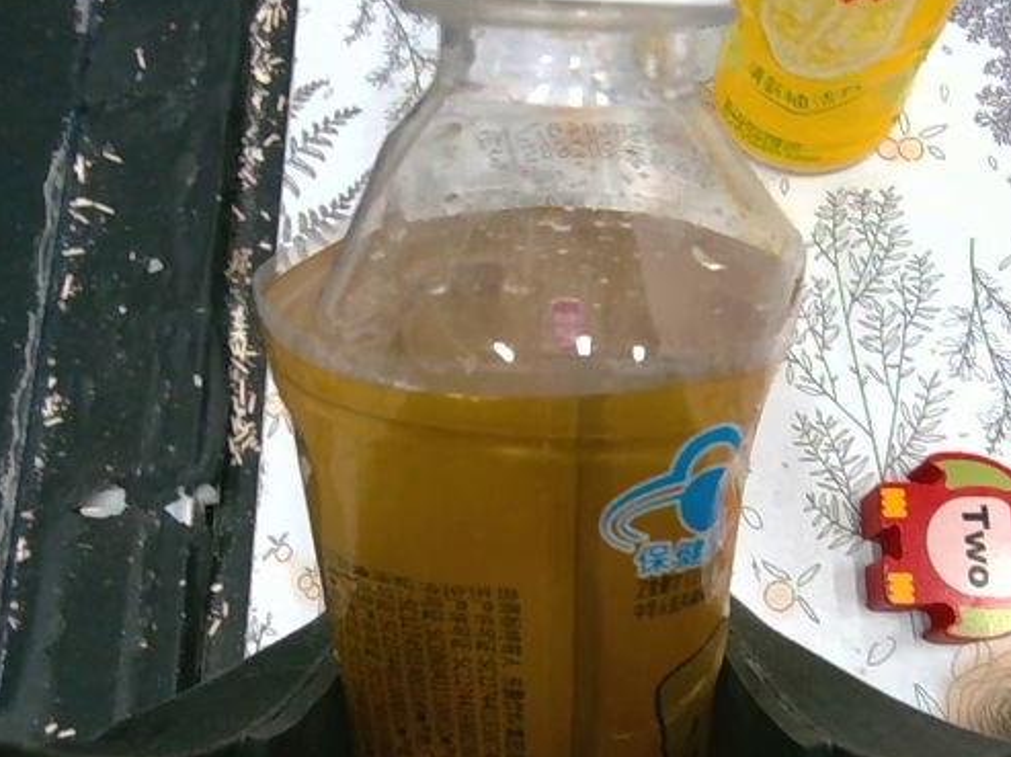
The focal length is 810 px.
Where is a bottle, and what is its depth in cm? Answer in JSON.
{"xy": [526, 360], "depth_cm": 6.7}
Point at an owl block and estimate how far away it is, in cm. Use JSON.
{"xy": [995, 550], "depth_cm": 22.8}
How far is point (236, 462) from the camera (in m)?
0.284
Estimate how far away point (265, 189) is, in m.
0.314
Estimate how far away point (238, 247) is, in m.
0.308
